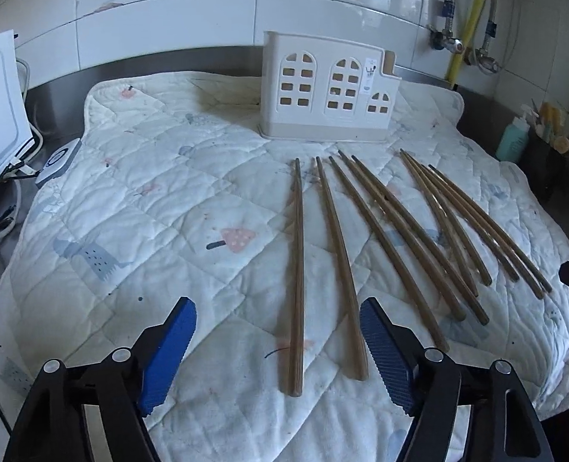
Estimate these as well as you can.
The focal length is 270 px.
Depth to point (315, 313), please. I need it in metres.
Close to 0.160 m.

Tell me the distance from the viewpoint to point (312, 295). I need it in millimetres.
170 mm, roughly.

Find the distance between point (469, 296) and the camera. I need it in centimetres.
Close to 17.1 cm.

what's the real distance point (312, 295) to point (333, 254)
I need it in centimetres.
It comes to 4.2 cm.

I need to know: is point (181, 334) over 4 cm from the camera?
Yes

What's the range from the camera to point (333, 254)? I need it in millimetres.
198 mm.

